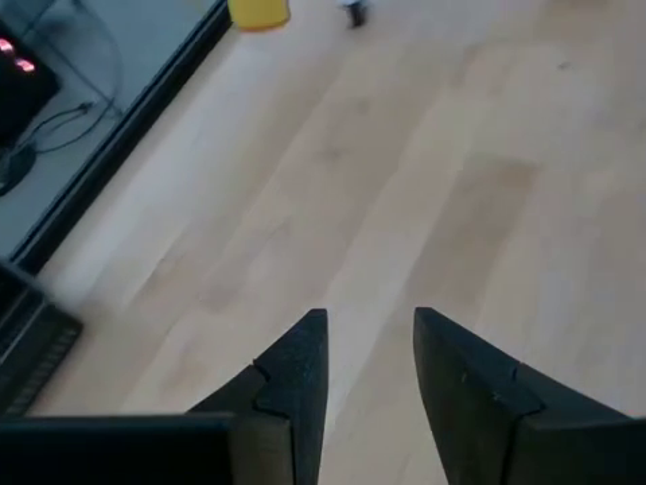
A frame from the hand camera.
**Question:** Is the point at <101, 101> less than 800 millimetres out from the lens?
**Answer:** no

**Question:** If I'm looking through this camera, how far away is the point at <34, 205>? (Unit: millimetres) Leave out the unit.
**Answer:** 1774

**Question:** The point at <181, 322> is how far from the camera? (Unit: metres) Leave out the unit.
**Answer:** 0.316

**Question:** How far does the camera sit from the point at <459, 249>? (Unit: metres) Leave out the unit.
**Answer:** 0.278

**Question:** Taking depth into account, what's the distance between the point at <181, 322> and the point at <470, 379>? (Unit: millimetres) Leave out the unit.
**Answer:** 278

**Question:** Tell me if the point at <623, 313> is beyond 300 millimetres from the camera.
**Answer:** no

